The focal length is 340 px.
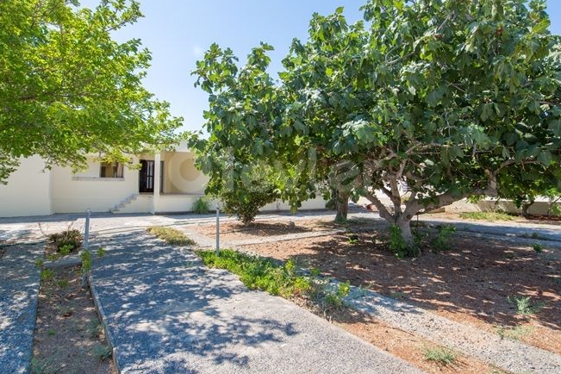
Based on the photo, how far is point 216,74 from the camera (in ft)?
18.9

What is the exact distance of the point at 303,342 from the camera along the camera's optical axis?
327cm

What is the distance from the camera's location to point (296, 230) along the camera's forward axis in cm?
1124

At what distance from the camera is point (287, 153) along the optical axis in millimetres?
6987

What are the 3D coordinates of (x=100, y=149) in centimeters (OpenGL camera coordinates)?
(-458, 96, -823)

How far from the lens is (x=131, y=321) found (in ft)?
12.3

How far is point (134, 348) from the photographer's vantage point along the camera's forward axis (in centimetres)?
313

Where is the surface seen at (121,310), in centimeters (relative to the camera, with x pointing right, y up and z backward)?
(-195, -151, -409)

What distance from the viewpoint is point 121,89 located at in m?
6.76

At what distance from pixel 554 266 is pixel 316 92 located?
19.3ft

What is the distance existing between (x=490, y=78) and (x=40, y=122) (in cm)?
617

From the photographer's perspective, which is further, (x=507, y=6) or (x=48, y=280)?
(x=48, y=280)

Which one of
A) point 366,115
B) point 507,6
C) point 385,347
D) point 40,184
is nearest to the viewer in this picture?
point 385,347

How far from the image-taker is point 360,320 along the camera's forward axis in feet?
12.9

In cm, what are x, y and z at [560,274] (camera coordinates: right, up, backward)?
(496, -154, -632)

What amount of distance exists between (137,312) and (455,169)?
5947 millimetres

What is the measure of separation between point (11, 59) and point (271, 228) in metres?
8.40

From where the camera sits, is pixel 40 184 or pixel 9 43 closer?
pixel 9 43

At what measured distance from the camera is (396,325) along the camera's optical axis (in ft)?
12.6

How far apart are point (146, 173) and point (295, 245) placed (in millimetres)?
14348

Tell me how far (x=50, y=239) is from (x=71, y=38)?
18.4 feet

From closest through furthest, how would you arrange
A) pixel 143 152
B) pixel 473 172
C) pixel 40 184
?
pixel 473 172 → pixel 143 152 → pixel 40 184

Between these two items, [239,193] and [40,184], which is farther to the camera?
[40,184]
